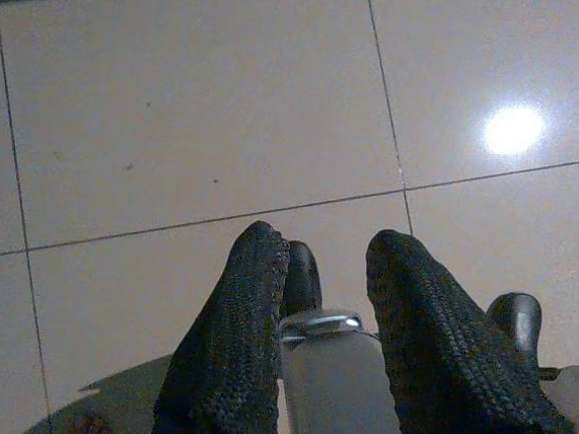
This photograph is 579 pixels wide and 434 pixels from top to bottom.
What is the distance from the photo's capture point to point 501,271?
62.1cm

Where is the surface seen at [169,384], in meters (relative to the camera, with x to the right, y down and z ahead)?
(-0.018, 0.025, 0.061)

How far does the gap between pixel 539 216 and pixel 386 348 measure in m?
0.655

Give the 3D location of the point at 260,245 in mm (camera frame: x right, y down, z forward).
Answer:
(-6, 6, 89)

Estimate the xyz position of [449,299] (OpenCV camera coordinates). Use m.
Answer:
(0.028, 0.014, 0.070)

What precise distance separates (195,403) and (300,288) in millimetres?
554

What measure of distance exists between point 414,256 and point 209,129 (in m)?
0.580

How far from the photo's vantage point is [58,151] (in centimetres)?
62.2

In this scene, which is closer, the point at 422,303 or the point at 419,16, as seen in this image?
the point at 422,303

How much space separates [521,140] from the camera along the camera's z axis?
63.6cm

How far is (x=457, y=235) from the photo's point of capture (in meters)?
0.625

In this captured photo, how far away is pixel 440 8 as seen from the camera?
0.639 meters

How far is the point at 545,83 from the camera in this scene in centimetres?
63.7

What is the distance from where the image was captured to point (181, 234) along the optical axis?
2.009ft

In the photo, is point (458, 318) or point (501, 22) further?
point (501, 22)

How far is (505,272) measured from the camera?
621 millimetres

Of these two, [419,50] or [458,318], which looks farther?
[419,50]

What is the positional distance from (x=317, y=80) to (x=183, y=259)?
0.339m

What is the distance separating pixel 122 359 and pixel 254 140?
0.383 metres

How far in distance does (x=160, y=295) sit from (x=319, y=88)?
1.294 feet

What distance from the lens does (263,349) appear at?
66mm
